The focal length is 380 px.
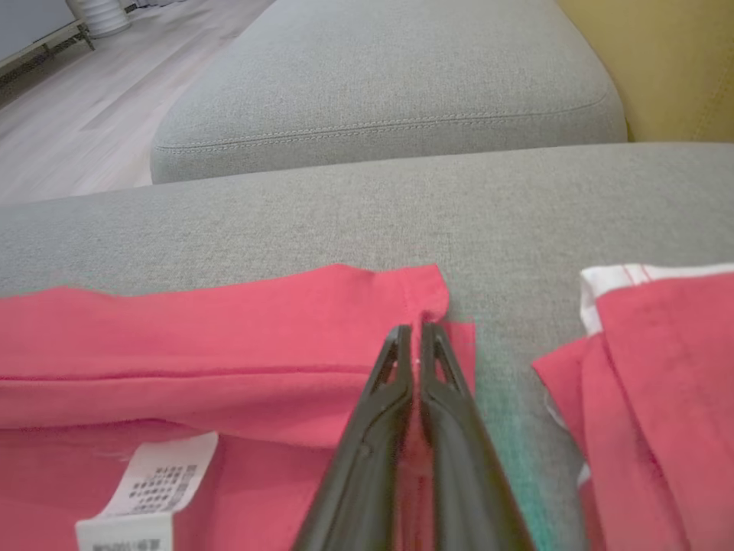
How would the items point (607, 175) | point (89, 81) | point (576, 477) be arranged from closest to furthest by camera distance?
point (576, 477) → point (607, 175) → point (89, 81)

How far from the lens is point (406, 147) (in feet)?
1.27

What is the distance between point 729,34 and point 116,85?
223.1 centimetres

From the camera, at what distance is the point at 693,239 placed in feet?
0.53

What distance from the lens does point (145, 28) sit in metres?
2.63

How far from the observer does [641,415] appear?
0.08 m

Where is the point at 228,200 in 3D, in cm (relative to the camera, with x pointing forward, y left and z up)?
(26.2, 9.0, 4.8)

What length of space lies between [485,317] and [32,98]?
263.9 centimetres

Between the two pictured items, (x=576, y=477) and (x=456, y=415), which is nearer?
(x=456, y=415)

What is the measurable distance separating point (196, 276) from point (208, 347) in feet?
0.21

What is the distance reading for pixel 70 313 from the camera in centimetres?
16.9

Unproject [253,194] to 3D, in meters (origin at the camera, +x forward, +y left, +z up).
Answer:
(0.266, 0.075, 0.053)

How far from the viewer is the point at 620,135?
369 mm

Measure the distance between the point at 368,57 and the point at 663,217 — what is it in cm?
37.2

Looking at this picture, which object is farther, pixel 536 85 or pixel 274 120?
pixel 274 120

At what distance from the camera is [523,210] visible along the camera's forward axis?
19.9 cm

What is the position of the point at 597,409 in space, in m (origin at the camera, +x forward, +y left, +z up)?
(0.089, -0.060, -0.035)

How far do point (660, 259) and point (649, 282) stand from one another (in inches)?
2.98

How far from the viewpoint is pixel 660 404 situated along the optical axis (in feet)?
0.26

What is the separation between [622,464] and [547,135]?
1.163 ft

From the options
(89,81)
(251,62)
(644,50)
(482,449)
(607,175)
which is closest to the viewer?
(482,449)

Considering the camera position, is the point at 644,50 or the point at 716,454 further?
the point at 644,50

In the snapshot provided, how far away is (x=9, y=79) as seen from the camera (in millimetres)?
2286
